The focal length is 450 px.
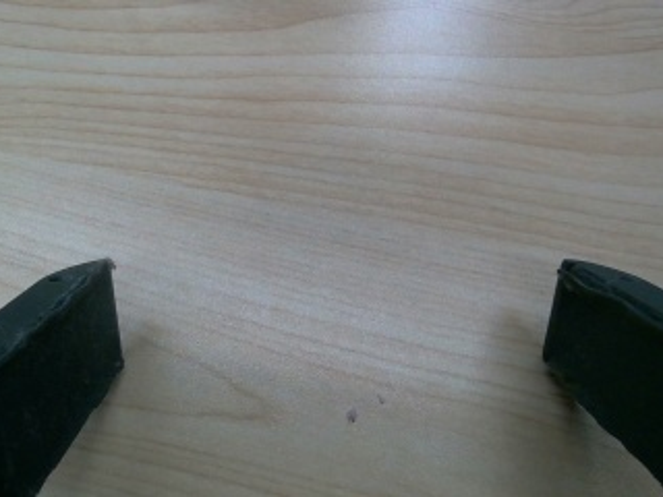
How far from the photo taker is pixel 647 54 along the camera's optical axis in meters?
0.15

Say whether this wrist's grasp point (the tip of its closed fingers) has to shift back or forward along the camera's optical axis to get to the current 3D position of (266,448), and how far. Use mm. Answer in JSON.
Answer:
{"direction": "back", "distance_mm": 24}

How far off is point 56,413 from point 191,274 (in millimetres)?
47

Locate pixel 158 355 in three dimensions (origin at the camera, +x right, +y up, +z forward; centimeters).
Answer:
(-3.8, -2.3, 9.5)

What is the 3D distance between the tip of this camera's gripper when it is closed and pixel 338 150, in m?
0.04

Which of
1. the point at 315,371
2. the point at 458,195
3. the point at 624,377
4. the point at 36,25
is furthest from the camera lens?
the point at 36,25

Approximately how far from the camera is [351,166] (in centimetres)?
12.1

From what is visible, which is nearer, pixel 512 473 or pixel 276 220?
pixel 512 473

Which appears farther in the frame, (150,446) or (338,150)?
(338,150)

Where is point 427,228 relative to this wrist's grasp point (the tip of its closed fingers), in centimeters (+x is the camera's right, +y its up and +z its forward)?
(2.4, 1.1, 0.1)

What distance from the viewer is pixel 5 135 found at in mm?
119

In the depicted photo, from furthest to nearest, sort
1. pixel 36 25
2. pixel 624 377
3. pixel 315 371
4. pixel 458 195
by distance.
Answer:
pixel 36 25 > pixel 458 195 > pixel 315 371 > pixel 624 377

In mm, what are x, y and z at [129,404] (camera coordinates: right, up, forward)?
(-42, -33, 90)

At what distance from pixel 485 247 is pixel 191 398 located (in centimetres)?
7.6

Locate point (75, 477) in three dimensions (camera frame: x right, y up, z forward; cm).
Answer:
(-5.0, -4.5, 8.4)

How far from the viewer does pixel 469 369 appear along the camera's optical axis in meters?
0.10

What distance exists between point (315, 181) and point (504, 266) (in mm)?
51

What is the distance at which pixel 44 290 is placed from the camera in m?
0.07

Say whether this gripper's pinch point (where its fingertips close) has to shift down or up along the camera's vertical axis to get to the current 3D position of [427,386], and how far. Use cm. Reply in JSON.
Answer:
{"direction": "down", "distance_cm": 2.2}

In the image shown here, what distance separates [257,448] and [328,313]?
0.03m

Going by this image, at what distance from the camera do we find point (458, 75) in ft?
0.45

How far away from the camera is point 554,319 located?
3.42 inches

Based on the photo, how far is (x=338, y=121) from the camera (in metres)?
0.13

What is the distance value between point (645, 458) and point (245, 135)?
0.11 m

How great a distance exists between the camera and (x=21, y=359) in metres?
0.05

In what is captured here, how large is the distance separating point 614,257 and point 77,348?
117 millimetres
